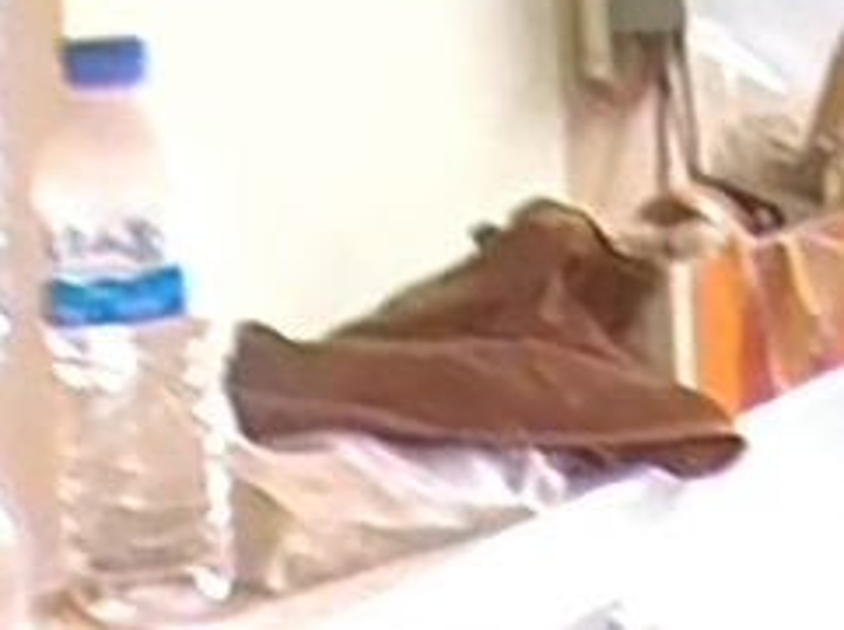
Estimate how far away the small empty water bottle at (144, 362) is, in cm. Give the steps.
Edges: (112, 33), (163, 618)
Real span ~ 21.8 cm
Span in the image = sqrt((163 - 112)**2 + (618 - 33)**2) = 587 px
Focal length ~ 2060 px
Distance from the camera = focal length * real span / span in the image = 2060 * 21.8 / 587 = 76.5 cm
